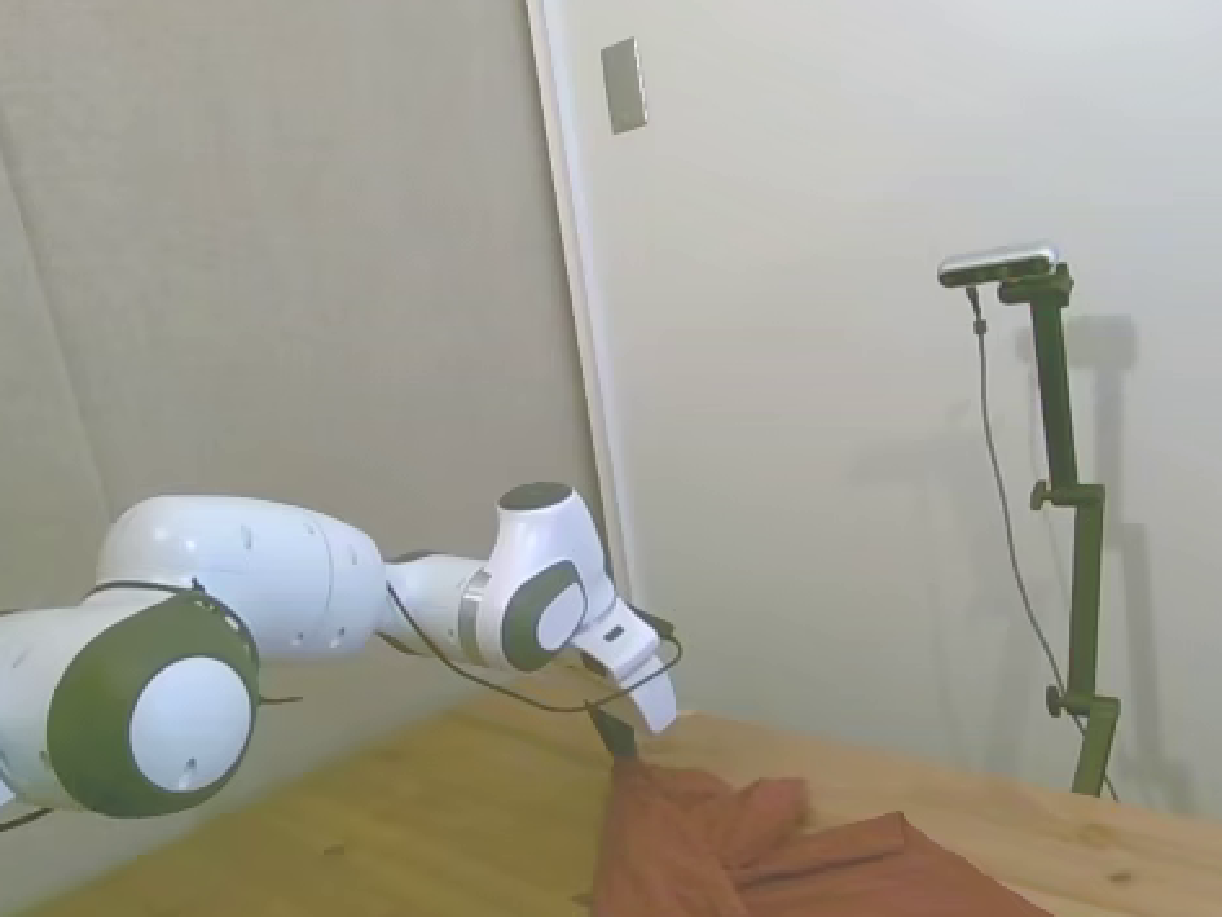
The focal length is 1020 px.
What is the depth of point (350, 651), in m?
0.699
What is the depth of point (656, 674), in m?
0.976
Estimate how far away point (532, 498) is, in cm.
90.8
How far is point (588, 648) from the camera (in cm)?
96.2
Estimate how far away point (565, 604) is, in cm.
89.4
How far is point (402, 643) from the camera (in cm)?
91.9
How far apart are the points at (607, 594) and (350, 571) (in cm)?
34.2
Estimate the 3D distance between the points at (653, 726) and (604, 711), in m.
0.100
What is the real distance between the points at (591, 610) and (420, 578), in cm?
16.1
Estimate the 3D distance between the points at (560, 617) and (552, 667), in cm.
20.9
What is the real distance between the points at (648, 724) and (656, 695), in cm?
2.9
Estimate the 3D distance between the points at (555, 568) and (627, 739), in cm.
28.1
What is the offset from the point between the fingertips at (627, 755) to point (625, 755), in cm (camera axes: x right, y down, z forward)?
-0.2, -0.3, -1.6
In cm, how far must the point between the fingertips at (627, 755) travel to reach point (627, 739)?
3.3
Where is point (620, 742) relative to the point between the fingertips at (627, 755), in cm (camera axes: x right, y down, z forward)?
-0.7, -2.0, -3.5
